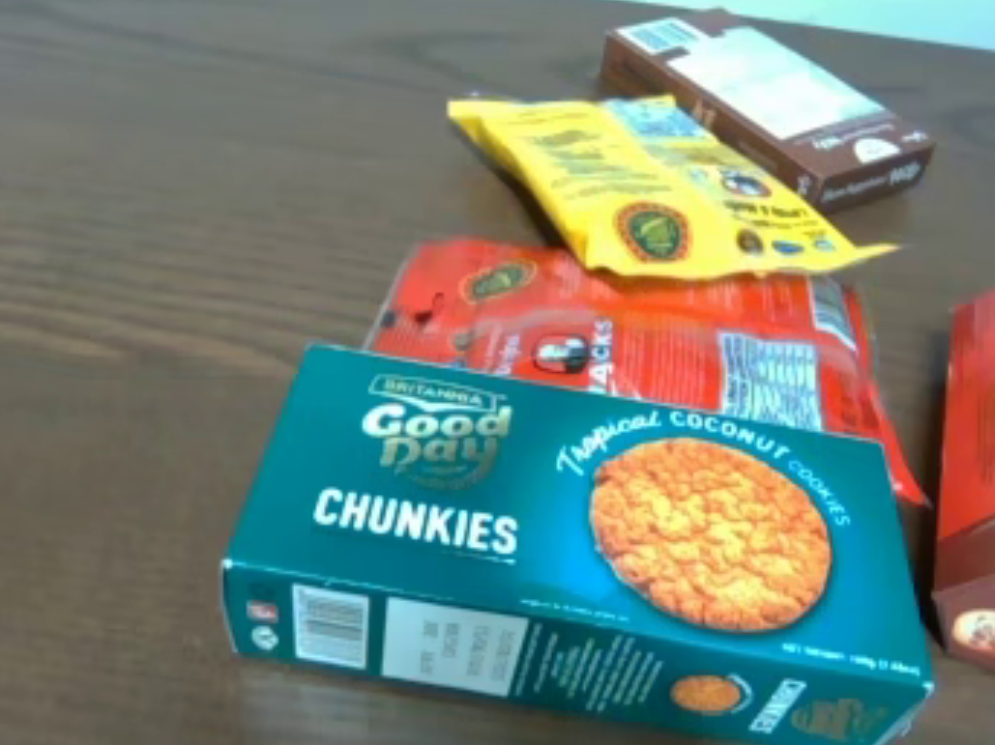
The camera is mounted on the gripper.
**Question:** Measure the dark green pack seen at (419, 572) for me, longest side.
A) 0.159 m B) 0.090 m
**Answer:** A)

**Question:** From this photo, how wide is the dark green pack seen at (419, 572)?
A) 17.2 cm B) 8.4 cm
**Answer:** B)

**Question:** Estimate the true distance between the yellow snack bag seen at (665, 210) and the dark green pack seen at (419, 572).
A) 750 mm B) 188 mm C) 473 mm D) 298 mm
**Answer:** B)

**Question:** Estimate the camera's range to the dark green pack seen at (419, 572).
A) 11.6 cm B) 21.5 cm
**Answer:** B)

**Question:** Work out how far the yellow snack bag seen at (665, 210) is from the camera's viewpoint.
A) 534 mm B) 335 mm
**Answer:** B)

